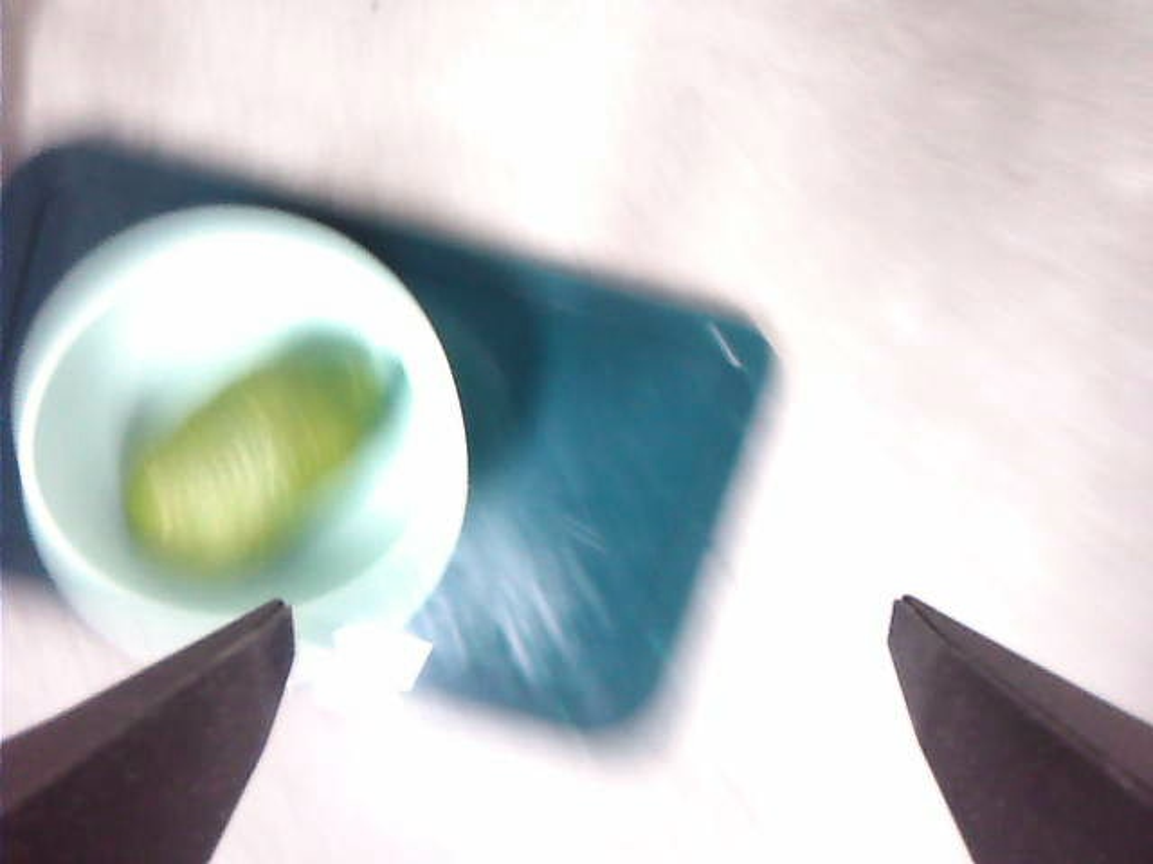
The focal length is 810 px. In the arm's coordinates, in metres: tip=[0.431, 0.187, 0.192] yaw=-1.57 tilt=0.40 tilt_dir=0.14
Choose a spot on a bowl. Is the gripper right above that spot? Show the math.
Bowl: pixel (71, 387)
Going straight down, the gripper lands at: (615, 525)
Error right in the image ≈ -0.147 m
Error up in the image ≈ 0.041 m
Image right, in the arm's axes = (cos(yaw), sin(yaw)) = (cos(-1.57), sin(-1.57)) = (0.001, -1.000)
Image up, in the arm's axes = (-sin(yaw), cos(yaw)) = (1.000, 0.001)
Move = error right × image right + error up × image up = -0.147 × (0.001, -1.000) + 0.041 × (1.000, 0.001) = (0.041, 0.147) m
New position = tip + move = (0.431, 0.187) + (0.041, 0.147) = (0.472, 0.334) m
Distance to move = √(0.041² + 0.147²) = 0.153 m
Lined up (within 0.02 m)? 0.153 ≥ 0.02, so no
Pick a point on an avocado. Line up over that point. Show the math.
Avocado: pixel (253, 461)
Going straight down, the gripper lands at: (615, 525)
Error right in the image ≈ -0.101 m
Error up in the image ≈ 0.021 m
Image right, in the arm's axes = (cos(yaw), sin(yaw)) = (cos(-1.57), sin(-1.57)) = (0.001, -1.000)
Image up, in the arm's axes = (-sin(yaw), cos(yaw)) = (1.000, 0.001)
Move = error right × image right + error up × image up = -0.101 × (0.001, -1.000) + 0.021 × (1.000, 0.001) = (0.021, 0.101) m
New position = tip + move = (0.431, 0.187) + (0.021, 0.101) = (0.452, 0.288) m
Distance to move = √(0.021² + 0.101²) = 0.103 m
Lined up before the move (within 0.02 m)? 0.103 ≥ 0.02, so no
